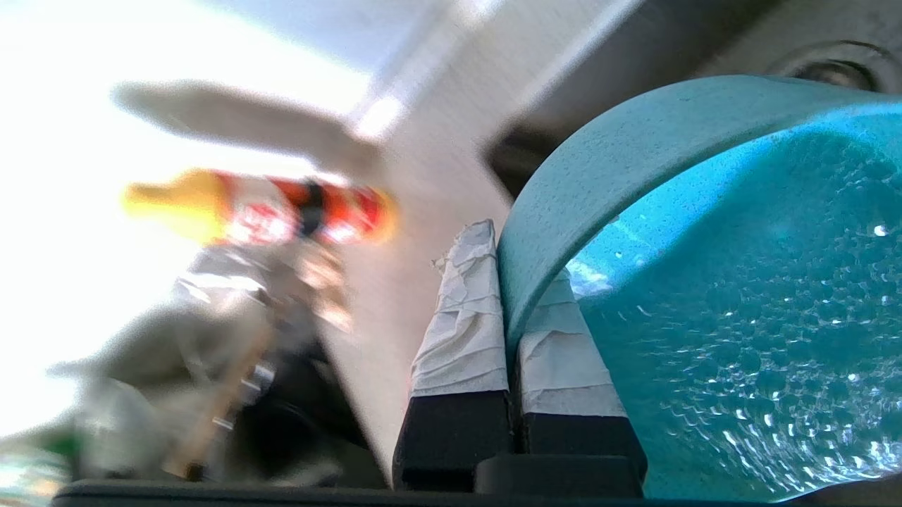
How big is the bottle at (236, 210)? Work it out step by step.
Physical size ≈ 23.0 cm
Opposite edges: (123, 198), (393, 227)
Apparent size = √((393 − 123)² + (227 − 198)²) = 272 px
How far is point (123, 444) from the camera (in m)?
0.61
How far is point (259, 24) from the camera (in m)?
0.32
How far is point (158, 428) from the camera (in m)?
0.58
